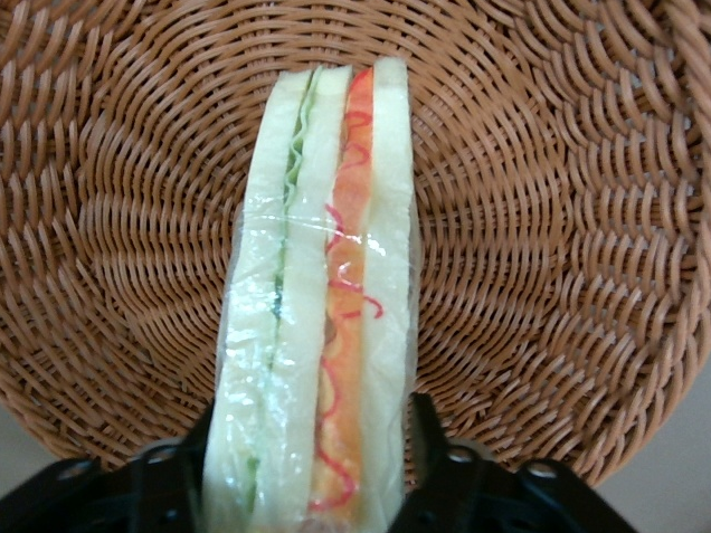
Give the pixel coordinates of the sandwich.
(315, 322)
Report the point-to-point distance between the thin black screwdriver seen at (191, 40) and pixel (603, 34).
not in this picture
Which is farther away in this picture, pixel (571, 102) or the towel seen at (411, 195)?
not visible
